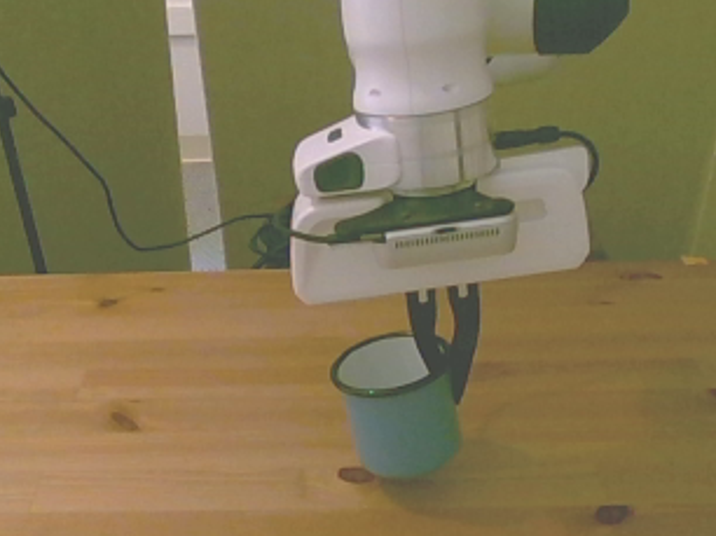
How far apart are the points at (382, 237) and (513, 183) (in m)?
0.090
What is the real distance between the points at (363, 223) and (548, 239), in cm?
12.2
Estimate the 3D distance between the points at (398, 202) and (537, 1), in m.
0.149
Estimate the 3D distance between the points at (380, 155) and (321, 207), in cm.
5.2
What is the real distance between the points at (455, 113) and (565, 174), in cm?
9.1
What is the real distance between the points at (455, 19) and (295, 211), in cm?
15.1
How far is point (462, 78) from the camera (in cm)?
53.6
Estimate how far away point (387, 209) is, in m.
0.589
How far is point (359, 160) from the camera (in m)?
0.558
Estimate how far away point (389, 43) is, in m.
0.521
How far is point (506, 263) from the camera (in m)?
0.607
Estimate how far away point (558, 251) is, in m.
0.603
